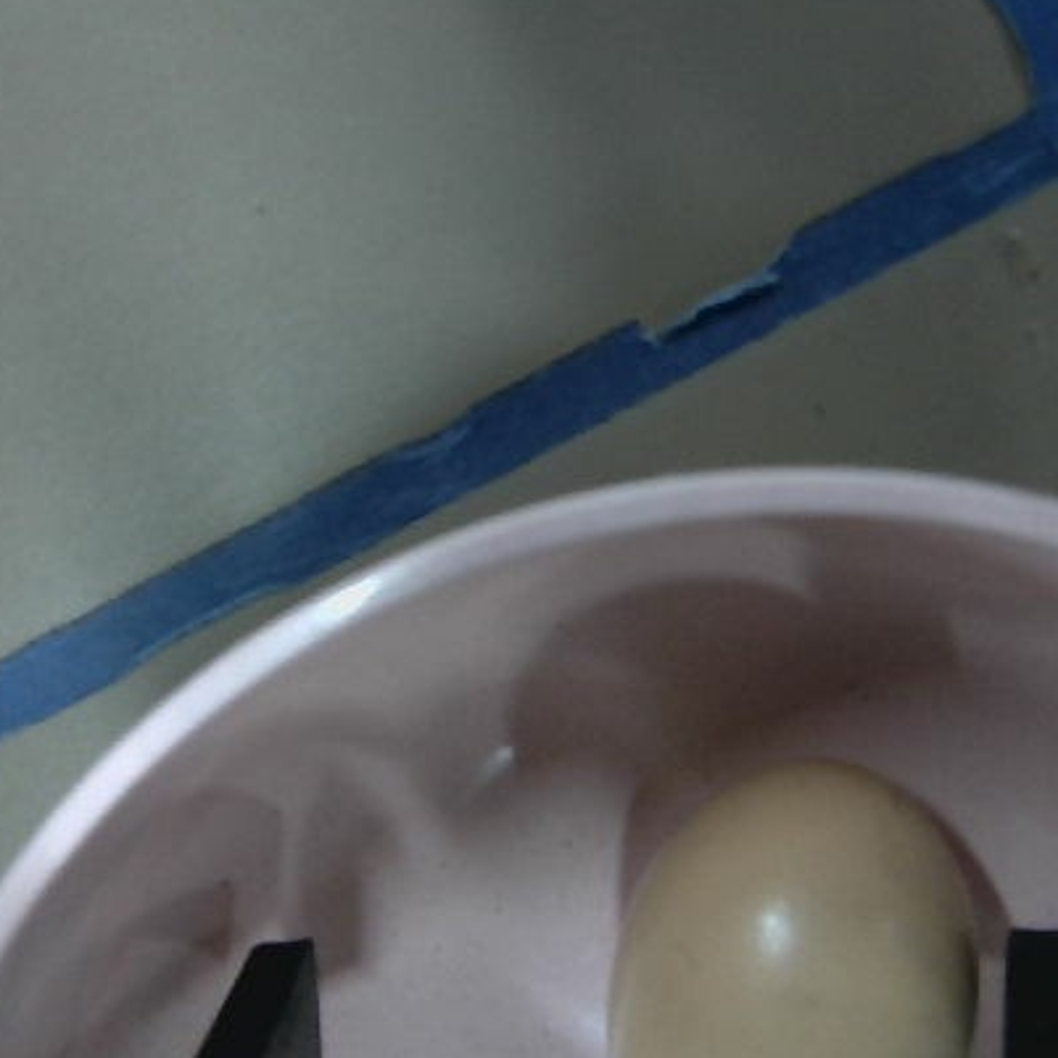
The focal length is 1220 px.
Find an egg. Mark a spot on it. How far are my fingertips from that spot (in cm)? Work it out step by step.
Where the fingertips would meet: pixel (653, 978), depth ~ 16.0 cm
Egg: pixel (795, 982), depth ~ 13.6 cm
Forward = object depth - fingertip depth = 13.6 - 16.0 = -2.4 cm
Right of the fingertips ~ 1.4 cm
Down from the fingertips ~ -0.8 cm
Total distance = sqrt(forward**2 + right**2 + down**2) = sqrt((-2.4)**2 + 1.4**2 + (-0.8)**2) = 2.9 cm
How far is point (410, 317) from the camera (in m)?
0.155
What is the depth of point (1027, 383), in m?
0.159
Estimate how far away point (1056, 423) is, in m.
0.160
